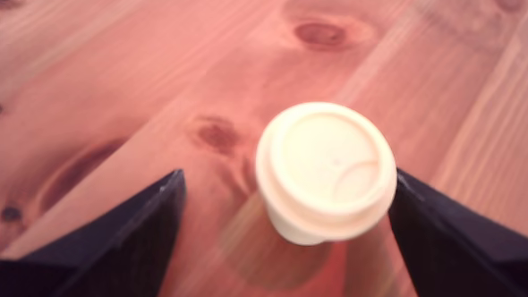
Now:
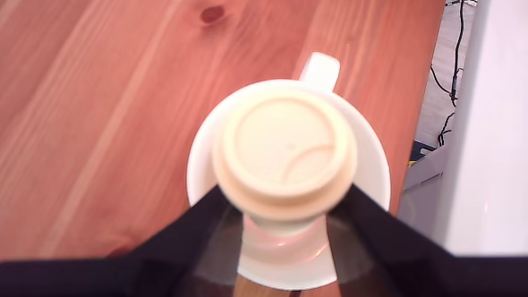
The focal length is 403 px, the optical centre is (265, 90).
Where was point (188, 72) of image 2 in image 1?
out of view
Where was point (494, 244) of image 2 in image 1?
out of view
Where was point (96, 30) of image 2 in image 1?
[505, 119]
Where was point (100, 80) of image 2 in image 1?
[525, 201]
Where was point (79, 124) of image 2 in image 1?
hidden
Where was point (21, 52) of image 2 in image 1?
[401, 121]
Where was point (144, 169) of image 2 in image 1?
out of view
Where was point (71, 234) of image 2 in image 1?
out of view
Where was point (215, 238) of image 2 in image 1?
on the gripper
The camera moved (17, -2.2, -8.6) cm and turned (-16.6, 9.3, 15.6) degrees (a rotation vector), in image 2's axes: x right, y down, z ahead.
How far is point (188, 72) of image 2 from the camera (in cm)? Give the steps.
Match in image 1: out of view, so can't triangulate
Depth ≈ 25.5 cm
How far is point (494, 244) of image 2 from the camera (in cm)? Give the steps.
Match in image 1: out of view, so can't triangulate
Depth ≈ 23.9 cm
